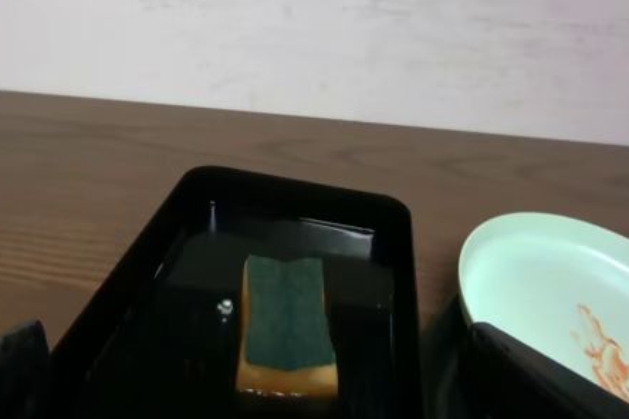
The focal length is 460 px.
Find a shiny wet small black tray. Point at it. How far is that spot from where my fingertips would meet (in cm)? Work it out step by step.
Where the fingertips would meet: at (250, 347), depth ≈ 9.5 cm
Shiny wet small black tray: at (148, 348), depth ≈ 28.3 cm
Forward = object depth − fingertip depth = 28.3 − 9.5 = 18.8 cm
Right of the fingertips ≈ -6.5 cm
Down from the fingertips ≈ 6.8 cm
Total distance = √(forward² + right² + down²) = √(18.8² + (-6.5)² + 6.8²) = 21.0 cm
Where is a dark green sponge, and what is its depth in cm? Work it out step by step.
Location: (287, 341)
Edge pixels: (249, 313), (324, 313)
Size in the image = 324 − 249 = 75 px
Real size ≈ 4.5 cm
Distance from the camera = focal length × real size / size in the image = 460 × 4.5 / 75 = 27.6 cm
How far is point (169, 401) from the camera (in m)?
0.255
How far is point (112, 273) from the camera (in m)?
0.281
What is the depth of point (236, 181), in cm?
39.5
